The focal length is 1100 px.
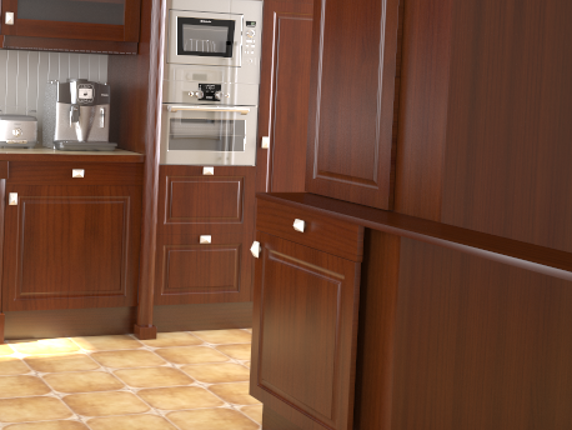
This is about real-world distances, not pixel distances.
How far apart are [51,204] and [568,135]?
2336 millimetres

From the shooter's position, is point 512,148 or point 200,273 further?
point 200,273

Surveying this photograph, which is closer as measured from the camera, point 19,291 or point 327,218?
point 327,218

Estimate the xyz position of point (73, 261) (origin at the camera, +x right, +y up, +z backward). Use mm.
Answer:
(-926, -206, -4770)

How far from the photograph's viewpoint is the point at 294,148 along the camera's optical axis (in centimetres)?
520

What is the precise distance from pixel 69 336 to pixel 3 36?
134 centimetres

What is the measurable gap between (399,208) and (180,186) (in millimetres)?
1909

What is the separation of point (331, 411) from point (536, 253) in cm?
91

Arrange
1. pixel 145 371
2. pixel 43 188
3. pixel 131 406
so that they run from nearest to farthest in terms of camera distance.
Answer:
pixel 131 406
pixel 145 371
pixel 43 188

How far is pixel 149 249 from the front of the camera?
4.85 meters

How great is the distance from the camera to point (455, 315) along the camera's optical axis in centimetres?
311

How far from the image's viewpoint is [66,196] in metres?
4.72

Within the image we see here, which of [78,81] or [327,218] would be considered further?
[78,81]

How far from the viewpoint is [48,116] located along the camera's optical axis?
16.4 ft

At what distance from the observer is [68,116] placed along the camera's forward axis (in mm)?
4896

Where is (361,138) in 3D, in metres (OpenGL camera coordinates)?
(0.23, 0.23, -3.36)

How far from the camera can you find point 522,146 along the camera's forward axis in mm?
3146

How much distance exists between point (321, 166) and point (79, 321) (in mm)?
1744

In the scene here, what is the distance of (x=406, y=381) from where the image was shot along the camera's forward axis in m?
3.06

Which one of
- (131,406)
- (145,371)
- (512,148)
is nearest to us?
(512,148)

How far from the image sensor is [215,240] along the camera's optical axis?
5.07 m

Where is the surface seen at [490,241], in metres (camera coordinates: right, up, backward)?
(0.48, -0.06, -2.72)

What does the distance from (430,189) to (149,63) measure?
6.67 ft
